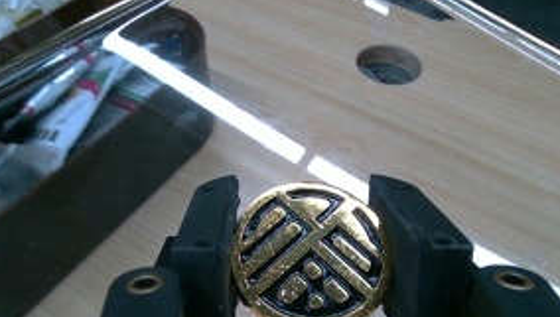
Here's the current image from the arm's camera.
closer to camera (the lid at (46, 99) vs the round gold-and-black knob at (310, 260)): round gold-and-black knob
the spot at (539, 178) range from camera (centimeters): 26.8
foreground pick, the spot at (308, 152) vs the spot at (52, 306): spot at (52, 306)
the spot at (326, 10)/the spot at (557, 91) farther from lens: spot at (326, 10)
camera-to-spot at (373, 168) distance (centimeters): 27.0
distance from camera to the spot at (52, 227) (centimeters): 19.4
